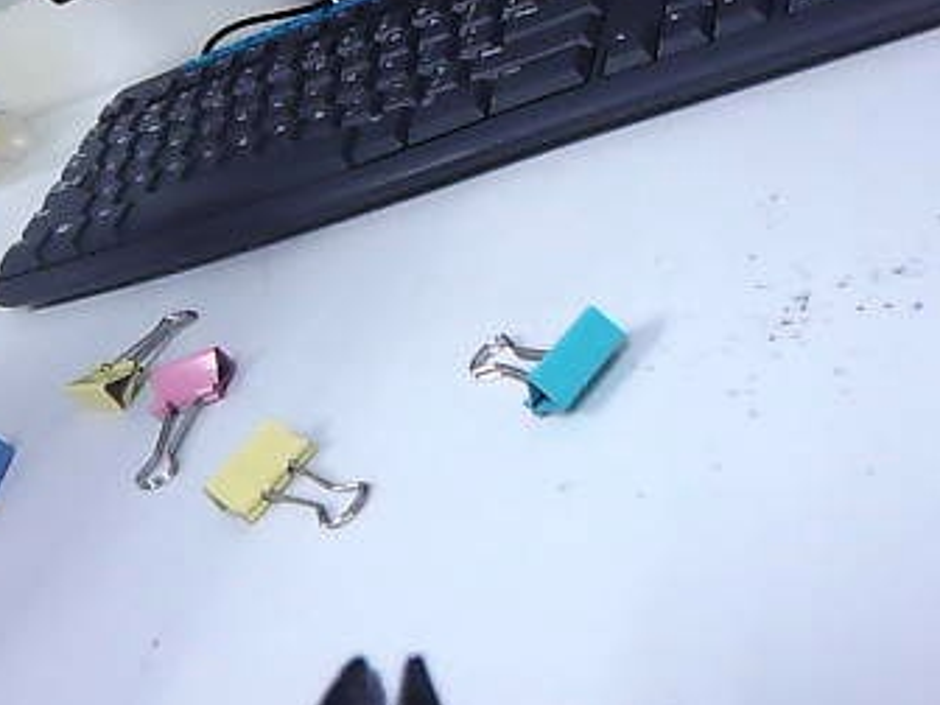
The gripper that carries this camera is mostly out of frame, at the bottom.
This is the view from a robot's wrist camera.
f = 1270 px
the pink clip located at (197, 379) offset left or right of the gripper (meters; positive means right): -0.096
lateral correction for the blue clip located at (558, 373): right
camera depth of the blue clip located at (558, 373) (meters): 0.302
